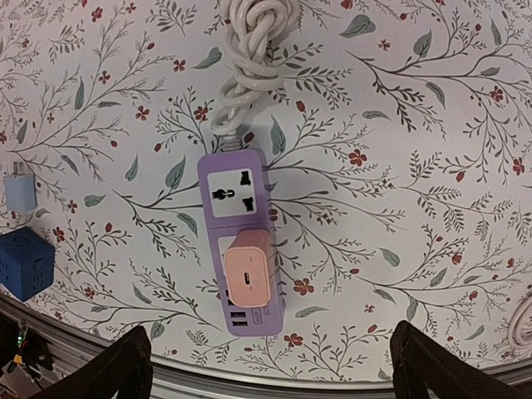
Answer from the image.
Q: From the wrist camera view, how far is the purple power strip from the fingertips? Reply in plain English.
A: Distance from the fingertips to the purple power strip: 0.128 m.
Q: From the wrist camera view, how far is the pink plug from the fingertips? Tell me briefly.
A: Distance from the fingertips to the pink plug: 0.081 m.
